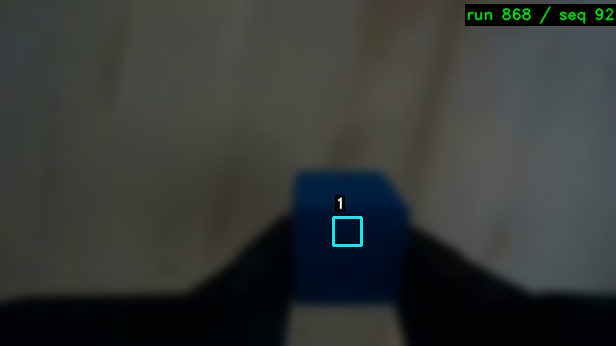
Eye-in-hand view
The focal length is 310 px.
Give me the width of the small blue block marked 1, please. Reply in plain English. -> That'd be about 0.030 m.
